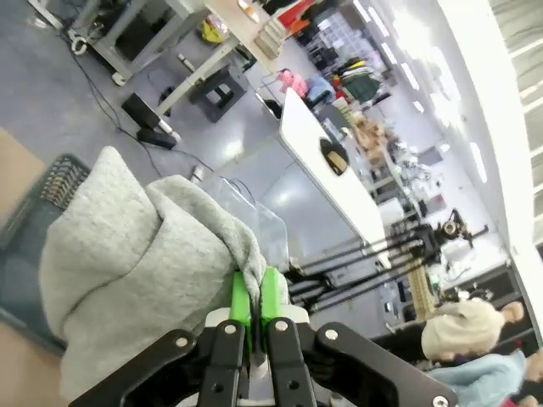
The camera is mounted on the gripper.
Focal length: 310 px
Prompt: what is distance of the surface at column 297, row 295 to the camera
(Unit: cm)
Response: ~121.3 cm

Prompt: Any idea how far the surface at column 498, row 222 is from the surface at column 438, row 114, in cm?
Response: ~318.8 cm

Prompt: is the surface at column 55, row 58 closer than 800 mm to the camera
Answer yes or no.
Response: no

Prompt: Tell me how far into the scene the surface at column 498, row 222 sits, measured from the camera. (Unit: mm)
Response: ~6387 mm

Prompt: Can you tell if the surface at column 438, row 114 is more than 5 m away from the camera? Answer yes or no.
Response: yes

